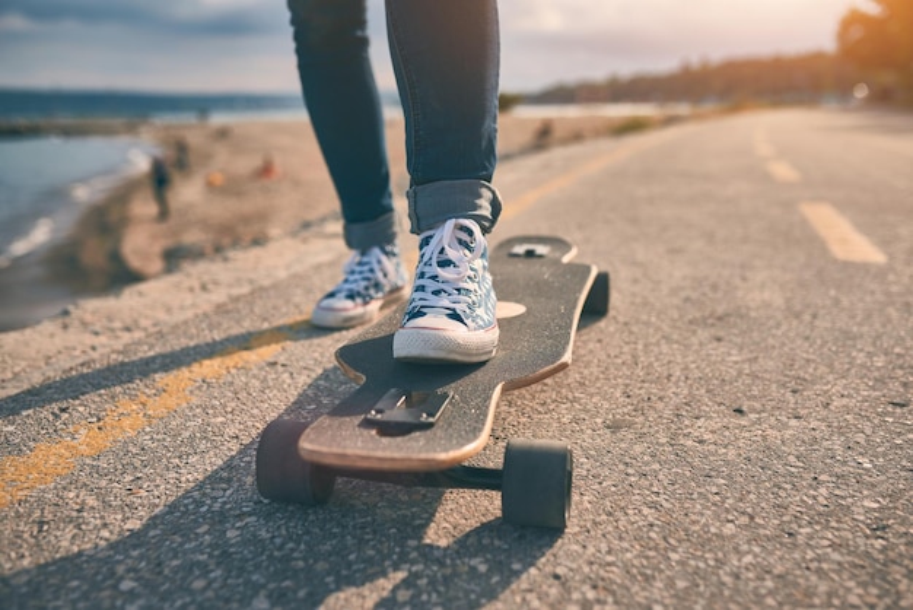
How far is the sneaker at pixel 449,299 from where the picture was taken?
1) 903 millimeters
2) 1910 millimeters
1
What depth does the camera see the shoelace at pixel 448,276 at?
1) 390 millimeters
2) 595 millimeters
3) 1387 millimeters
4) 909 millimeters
4
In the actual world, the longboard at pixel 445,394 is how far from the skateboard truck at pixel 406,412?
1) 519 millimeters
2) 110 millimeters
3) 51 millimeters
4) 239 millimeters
3
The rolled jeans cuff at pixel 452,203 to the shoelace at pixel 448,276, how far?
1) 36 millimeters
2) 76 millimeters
2
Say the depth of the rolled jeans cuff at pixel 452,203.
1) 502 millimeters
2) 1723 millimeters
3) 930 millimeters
3
